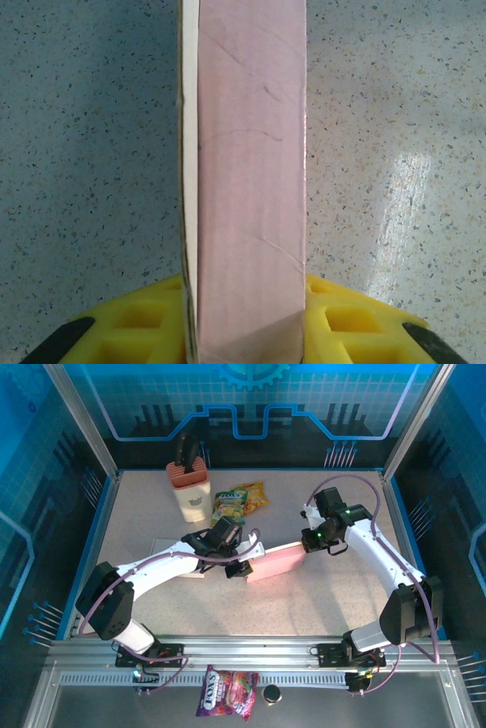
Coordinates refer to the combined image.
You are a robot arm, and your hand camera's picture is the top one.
fingertips → the box at (247, 152) (inches): 1.9
